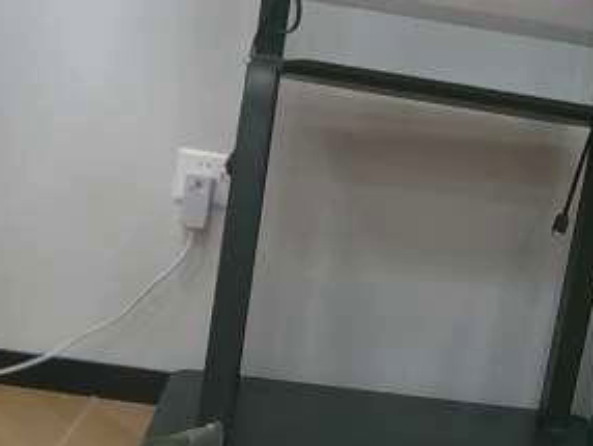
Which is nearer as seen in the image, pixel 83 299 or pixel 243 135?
pixel 243 135

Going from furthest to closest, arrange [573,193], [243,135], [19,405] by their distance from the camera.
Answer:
[19,405] > [573,193] > [243,135]

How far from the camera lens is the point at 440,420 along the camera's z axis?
123.1cm

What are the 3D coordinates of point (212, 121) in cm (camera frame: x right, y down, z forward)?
(-13.0, -16.0, 131.7)

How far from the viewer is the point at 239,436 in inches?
43.22

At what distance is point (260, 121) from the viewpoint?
104.3 cm

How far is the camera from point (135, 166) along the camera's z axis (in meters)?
1.33

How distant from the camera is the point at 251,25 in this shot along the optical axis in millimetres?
1293

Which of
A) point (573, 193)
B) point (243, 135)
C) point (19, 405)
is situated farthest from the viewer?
point (19, 405)

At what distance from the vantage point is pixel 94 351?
1.38 metres

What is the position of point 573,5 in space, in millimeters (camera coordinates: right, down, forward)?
(439, -345, 1261)

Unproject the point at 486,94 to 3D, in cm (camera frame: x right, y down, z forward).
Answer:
(23.4, -15.8, 98.8)

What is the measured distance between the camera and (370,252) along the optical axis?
1.33 meters

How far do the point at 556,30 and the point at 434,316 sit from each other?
19.86 inches

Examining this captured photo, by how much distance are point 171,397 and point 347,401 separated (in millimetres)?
273

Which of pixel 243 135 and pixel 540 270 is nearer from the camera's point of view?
pixel 243 135

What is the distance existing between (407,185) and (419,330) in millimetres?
246

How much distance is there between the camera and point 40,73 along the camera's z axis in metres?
1.32

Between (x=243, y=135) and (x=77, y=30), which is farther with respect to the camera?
(x=77, y=30)

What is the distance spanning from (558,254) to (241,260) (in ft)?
1.90

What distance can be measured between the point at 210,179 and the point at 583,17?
2.122ft

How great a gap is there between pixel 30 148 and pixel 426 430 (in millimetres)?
762

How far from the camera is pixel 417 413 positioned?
1.25 m
